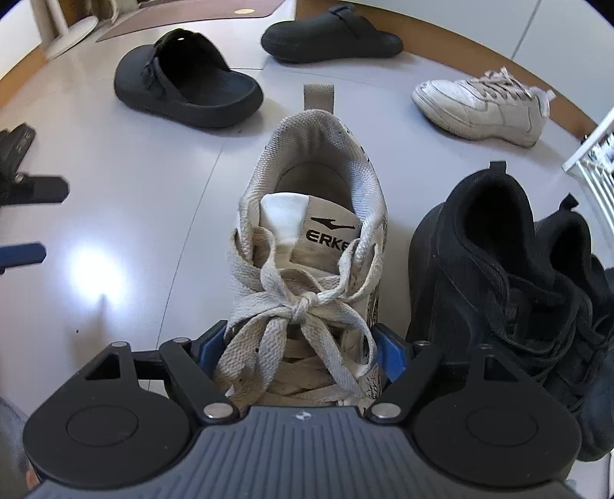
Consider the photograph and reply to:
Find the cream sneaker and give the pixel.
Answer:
(307, 246)

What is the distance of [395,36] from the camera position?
1.375 ft

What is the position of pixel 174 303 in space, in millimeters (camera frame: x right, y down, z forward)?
(-109, 34, 216)

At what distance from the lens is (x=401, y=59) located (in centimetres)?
45.6

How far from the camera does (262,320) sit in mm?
105

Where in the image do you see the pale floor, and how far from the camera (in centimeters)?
(127, 184), 26.2 centimeters

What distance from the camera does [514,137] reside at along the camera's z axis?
36.8 centimetres

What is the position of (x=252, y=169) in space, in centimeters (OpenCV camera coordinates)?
(-5.6, -9.6, 28.1)

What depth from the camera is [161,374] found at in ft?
0.256

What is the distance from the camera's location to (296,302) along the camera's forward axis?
0.107m

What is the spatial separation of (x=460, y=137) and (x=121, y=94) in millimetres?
521

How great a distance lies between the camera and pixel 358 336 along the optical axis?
0.119 m

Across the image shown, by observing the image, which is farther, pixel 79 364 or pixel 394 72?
pixel 394 72

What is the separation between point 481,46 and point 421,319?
2.153 ft

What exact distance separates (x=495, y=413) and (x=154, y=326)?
232 mm

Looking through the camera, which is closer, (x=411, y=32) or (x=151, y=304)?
(x=151, y=304)

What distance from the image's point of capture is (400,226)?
0.885ft

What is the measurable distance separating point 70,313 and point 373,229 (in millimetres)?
271

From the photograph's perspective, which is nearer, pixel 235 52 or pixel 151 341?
pixel 151 341
